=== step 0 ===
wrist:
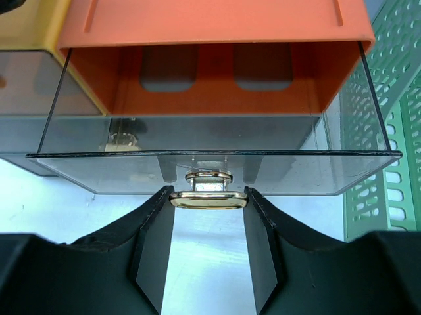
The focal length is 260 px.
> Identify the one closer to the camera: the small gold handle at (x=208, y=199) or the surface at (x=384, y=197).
The small gold handle at (x=208, y=199) is closest.
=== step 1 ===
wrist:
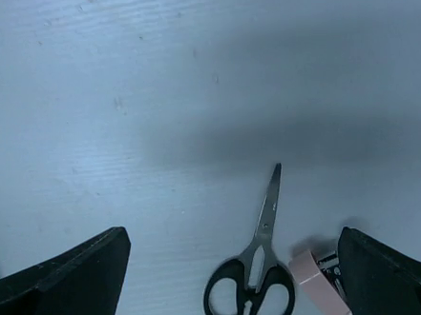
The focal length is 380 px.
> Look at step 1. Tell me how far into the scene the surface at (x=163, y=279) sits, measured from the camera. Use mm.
The depth is 237 millimeters.
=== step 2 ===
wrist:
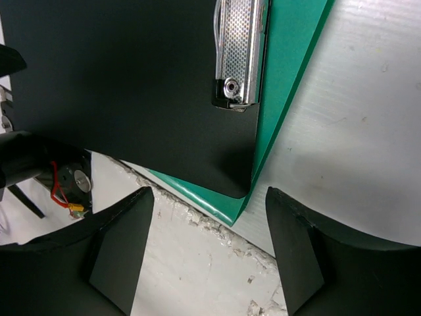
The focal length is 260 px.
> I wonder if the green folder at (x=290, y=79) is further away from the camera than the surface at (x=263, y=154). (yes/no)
No.
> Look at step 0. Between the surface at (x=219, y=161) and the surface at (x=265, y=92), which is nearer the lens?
The surface at (x=219, y=161) is in front.
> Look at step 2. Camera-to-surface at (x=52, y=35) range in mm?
Roughly 246 millimeters from the viewpoint.
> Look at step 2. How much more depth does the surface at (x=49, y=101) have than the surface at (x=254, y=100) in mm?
135 millimeters.
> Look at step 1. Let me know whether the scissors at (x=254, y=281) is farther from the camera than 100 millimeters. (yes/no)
Yes.
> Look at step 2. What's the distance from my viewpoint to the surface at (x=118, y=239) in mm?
I'd say 96 millimeters.
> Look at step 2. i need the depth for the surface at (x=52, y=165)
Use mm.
The surface at (x=52, y=165) sits about 327 millimeters away.
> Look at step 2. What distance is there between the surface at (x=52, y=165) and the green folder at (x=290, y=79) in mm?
Roughly 310 millimeters.
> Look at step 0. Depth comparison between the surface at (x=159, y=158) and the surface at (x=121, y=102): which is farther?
That's the surface at (x=121, y=102).
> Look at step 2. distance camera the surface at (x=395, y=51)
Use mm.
122 millimeters, roughly.
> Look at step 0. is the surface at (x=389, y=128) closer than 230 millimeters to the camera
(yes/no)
No.
